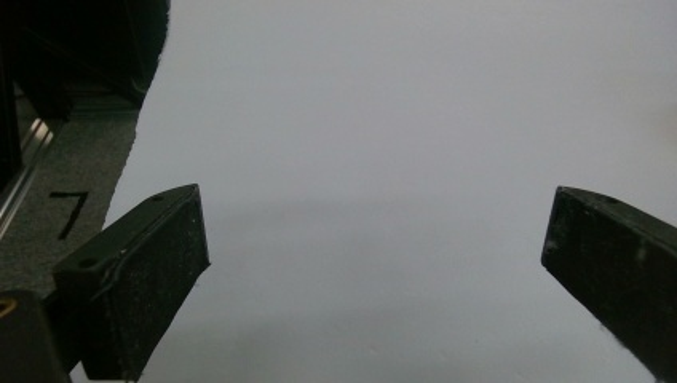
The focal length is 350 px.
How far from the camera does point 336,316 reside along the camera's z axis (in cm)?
15.5

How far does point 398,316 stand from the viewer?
0.16 m

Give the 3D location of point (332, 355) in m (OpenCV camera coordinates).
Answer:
(-0.002, 0.068, 0.144)

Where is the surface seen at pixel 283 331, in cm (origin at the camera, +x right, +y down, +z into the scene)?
(-2.4, 6.0, 15.0)

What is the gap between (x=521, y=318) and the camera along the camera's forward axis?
0.518 ft

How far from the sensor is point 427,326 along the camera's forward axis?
0.15m

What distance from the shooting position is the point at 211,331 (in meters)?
0.15

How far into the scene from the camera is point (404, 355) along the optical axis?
0.477 ft

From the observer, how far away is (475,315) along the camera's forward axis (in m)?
0.16

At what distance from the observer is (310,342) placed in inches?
5.80

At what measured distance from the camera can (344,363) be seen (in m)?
0.14
